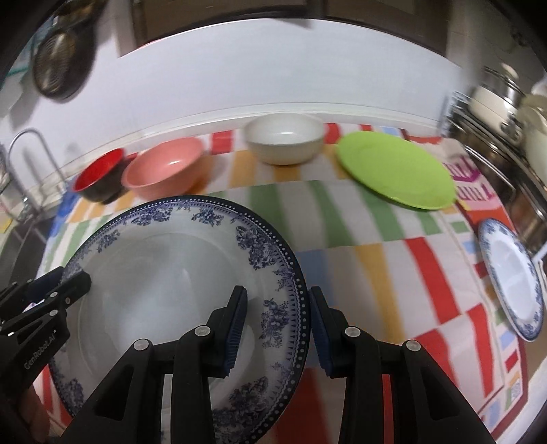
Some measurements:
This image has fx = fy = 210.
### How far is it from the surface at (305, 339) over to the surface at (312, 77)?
The Euclidean distance from the surface at (305, 339) to the surface at (312, 77) measures 0.380m.

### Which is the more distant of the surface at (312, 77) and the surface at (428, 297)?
Of the surface at (312, 77) and the surface at (428, 297), the more distant from the viewpoint is the surface at (312, 77).

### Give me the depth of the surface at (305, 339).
From the viewpoint of this photo, the surface at (305, 339) is 0.090m away.

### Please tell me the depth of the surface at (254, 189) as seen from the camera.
The range from the camera to the surface at (254, 189) is 0.250m.

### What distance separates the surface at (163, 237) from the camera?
The surface at (163, 237) appears at a camera distance of 0.141m.

